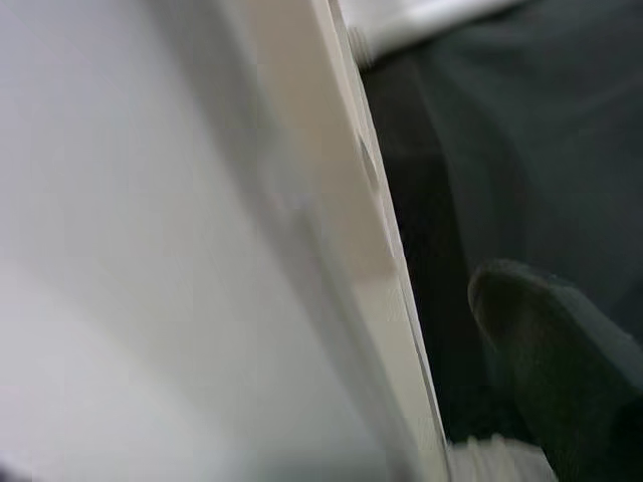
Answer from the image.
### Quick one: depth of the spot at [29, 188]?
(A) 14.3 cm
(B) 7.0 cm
(B)

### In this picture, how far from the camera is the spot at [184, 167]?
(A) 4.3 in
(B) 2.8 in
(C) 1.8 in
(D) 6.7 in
(B)

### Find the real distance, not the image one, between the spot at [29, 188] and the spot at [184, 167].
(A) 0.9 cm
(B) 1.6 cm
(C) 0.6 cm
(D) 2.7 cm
(D)

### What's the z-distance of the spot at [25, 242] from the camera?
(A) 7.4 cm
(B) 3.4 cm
(A)

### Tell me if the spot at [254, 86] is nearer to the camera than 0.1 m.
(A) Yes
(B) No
(A)

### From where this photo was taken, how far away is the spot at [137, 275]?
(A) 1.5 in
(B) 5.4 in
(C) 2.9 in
(C)

